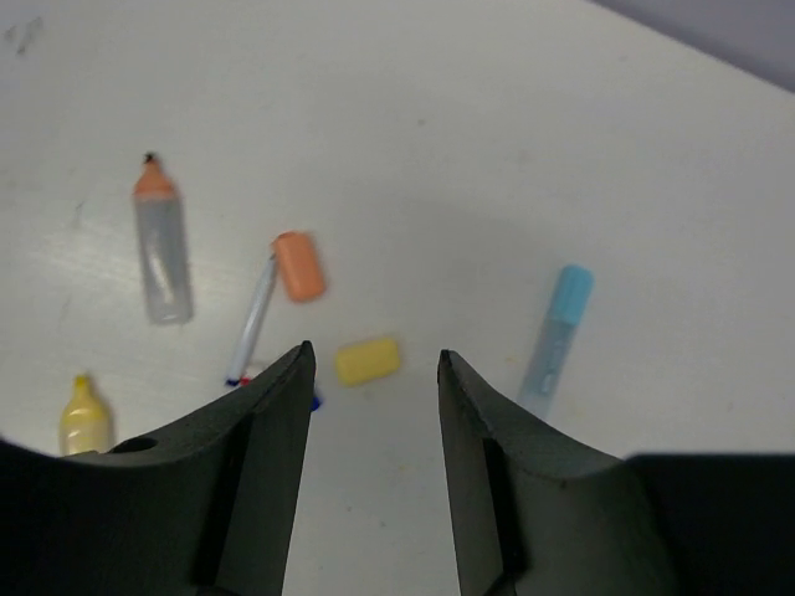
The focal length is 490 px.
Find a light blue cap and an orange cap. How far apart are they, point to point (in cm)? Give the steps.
Light blue cap: at (575, 279), depth ~ 35.7 cm
Orange cap: at (153, 186), depth ~ 28.8 cm
Gap across the image ~ 28.2 cm
Depth gap = 35.7 - 28.8 = 6.9 cm
Total distance = sqrt(gap across the image**2 + depth gap**2) = sqrt(28.2**2 + 6.9**2) = 29.0 cm
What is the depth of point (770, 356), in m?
0.42
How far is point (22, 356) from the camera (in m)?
0.28
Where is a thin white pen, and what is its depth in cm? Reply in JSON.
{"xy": [250, 334], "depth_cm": 30.6}
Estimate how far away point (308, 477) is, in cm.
31.5
